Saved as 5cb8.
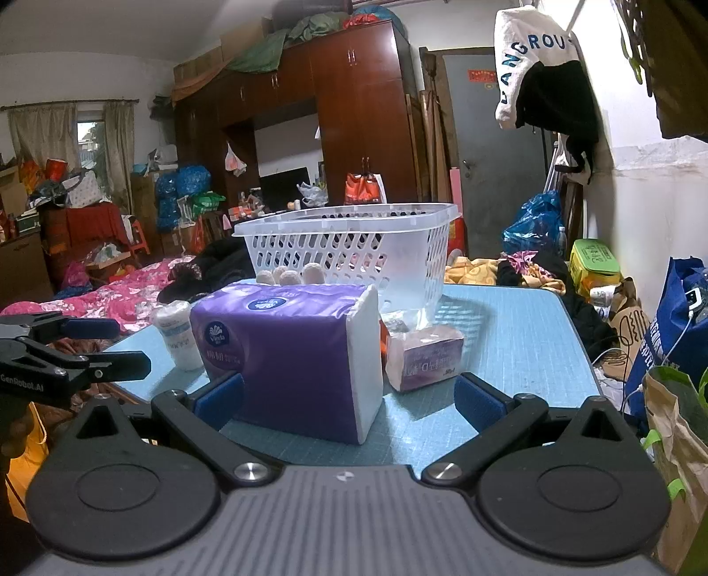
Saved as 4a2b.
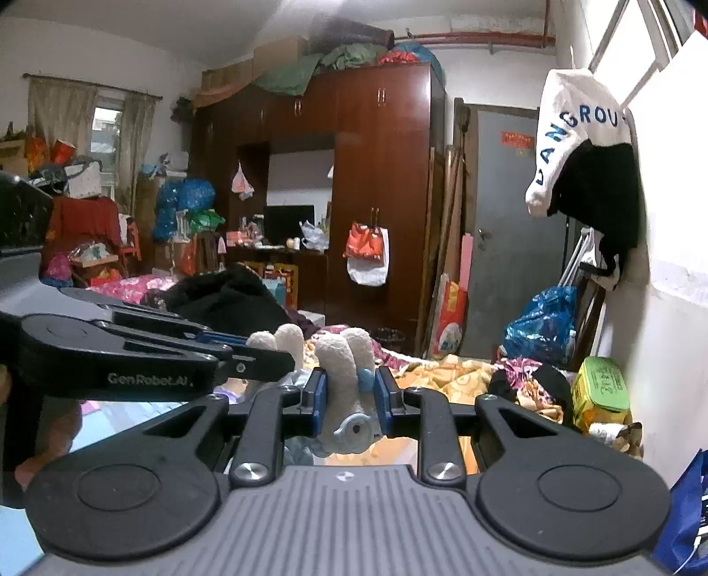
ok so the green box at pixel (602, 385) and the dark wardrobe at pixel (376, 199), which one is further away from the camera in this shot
dark wardrobe
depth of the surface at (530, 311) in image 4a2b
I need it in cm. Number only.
140.0
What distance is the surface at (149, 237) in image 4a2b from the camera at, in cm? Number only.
296.2
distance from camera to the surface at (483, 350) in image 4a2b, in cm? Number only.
244.8
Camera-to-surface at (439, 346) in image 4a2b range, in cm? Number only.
244.2
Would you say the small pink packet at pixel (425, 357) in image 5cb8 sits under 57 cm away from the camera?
Yes
